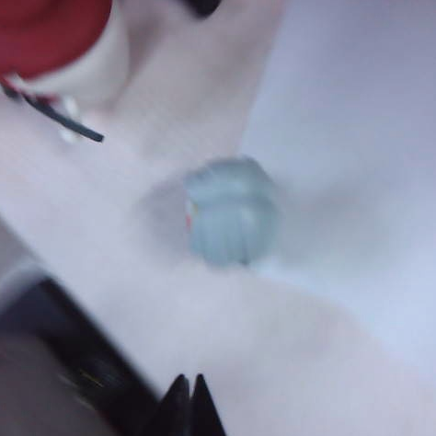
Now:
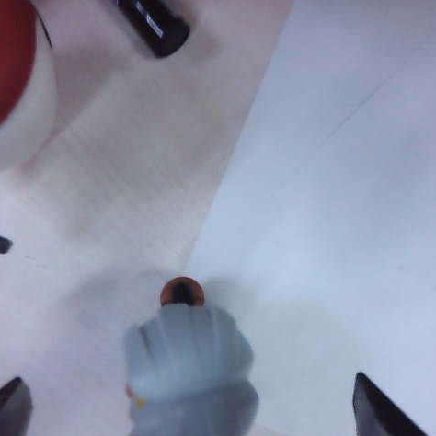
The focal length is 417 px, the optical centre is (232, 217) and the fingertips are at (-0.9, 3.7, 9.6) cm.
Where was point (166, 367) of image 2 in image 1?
[212, 184]
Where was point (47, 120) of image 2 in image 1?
[123, 62]
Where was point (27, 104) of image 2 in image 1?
[107, 39]
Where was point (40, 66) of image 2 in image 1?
[114, 15]
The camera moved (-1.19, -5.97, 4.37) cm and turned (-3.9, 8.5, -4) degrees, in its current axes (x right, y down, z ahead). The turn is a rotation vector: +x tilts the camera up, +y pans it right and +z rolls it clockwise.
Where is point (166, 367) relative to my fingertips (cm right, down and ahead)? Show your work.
In image 1: (212, 184)
Lens distortion: small
Without the rotation = (212, 184) rotated by (3.9, -8.5, 4) degrees = (152, 151)
Parallax in y = 151 - 367 = -216 px
Pixels from centre = 151 - 217 = -66 px
Depth = (focal length × move down - pixels from centre × move ahead) / parallax = (417 × (-5.97) - (-66) × 4.37) / (-216) = (-2489.49 - (-288.42)) / (-216) = -2201.07 / (-216) = 10.2 cm
Right of the camera = (x - centre x) × depth / focal length = (166 - 232) × 10.2 / 417 = -1.6 cm
Down from the camera = (y - centre y) × depth / focal length = (367 - 217) × 10.2 / 417 = 3.7 cm
Offset = (right, down, depth) - fingertips = (-1.6, 3.7, 10.2) - (-0.9, 3.7, 9.6) = (-0.7, 0.0, 0.6) cm
Would closing now pinch that exact spot? maybe
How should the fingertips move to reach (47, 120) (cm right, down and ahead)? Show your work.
In image 1: (123, 62)
Lens distortion: small
Without the rotation = (123, 62) rotated by (3.9, -8.5, 4) degrees = (63, 10)
Parallax in y = 10 - 120 = -110 px
Pixels from centre = 10 - 217 = -207 px
Depth = (focal length × move down - pixels from centre × move ahead) / parallax = (417 × (-5.97) - (-207) × 4.37) / (-110) = (-2489.49 - (-904.59)) / (-110) = -1584.9 / (-110) = 14.4 cm
Right of the camera = (x - centre x) × depth / focal length = (47 - 232) × 14.4 / 417 = -6.4 cm
Down from the camera = (y - centre y) × depth / focal length = (120 - 217) × 14.4 / 417 = -3.3 cm
Offset = (right, down, depth) - fingertips = (-6.4, -3.3, 14.4) - (-0.9, 3.7, 9.6) = (-5.5, -7.0, 4.8) cm
Would closing now pinch that exact spot? no
